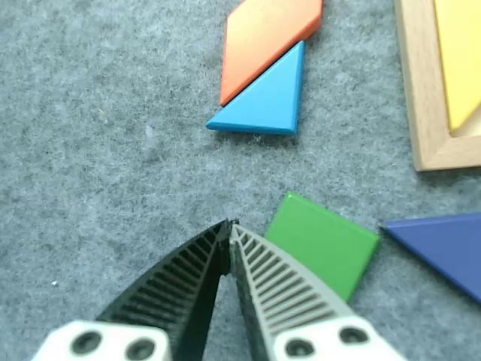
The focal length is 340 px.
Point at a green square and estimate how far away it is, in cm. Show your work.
Pixel: (336, 248)
Edge pixels: (271, 222), (364, 268)
Apparent size = √((364 − 271)² + (268 − 222)²) = 104 px
Real size ≈ 3.5 cm
Distance = focal length × real size / apparent size = 340 × 3.5 / 104 = 11.4 cm
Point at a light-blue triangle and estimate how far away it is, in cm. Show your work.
Pixel: (266, 107)
Edge pixels: (252, 82), (296, 131)
Apparent size = √((296 − 252)² + (131 − 82)²) = 66 px
Real size ≈ 2.5 cm
Distance = focal length × real size / apparent size = 340 × 2.5 / 66 = 12.9 cm
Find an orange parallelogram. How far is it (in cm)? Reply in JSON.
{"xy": [264, 28], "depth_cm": 12.6}
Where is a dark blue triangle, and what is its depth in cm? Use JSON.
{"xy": [446, 242], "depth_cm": 11.2}
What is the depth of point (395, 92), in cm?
12.5
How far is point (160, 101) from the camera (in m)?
0.141
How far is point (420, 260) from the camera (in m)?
0.121
